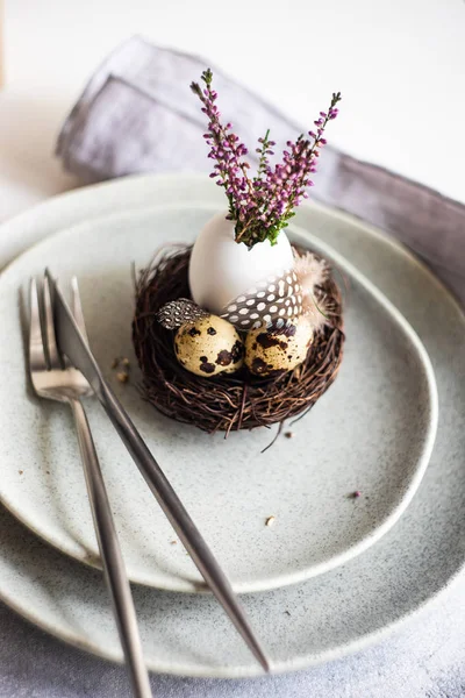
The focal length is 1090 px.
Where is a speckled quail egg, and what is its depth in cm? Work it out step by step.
Position in the image: (209, 347)
Endpoints: (174, 341), (243, 353)
Span in pixels = sqrt((243 - 174)**2 + (353 - 341)**2) = 70 px
Actual span ~ 2.8 cm
Depth = focal length * actual span / span in pixels = 1090 * 2.8 / 70 = 43.6 cm
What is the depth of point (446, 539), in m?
0.430
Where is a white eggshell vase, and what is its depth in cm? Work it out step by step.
Position in the image: (231, 264)
Endpoints: (188, 278), (290, 244)
Span in pixels = sqrt((290 - 188)**2 + (278 - 244)**2) = 108 px
Actual span ~ 4.3 cm
Depth = focal length * actual span / span in pixels = 1090 * 4.3 / 108 = 43.4 cm
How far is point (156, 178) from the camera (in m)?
0.552
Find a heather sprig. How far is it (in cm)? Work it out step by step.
Position in the image: (270, 180)
Endpoints: (209, 71), (284, 227)
Span in pixels = sqrt((284 - 209)**2 + (227 - 71)**2) = 173 px
Actual span ~ 6.7 cm
Depth = focal length * actual span / span in pixels = 1090 * 6.7 / 173 = 42.2 cm
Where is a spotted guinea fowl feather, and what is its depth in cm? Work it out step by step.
Position in the image: (279, 297)
Endpoints: (231, 322), (327, 269)
Span in pixels = sqrt((327 - 231)**2 + (322 - 269)**2) = 110 px
Actual span ~ 4.5 cm
Depth = focal length * actual span / span in pixels = 1090 * 4.5 / 110 = 44.6 cm
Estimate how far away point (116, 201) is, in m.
0.544
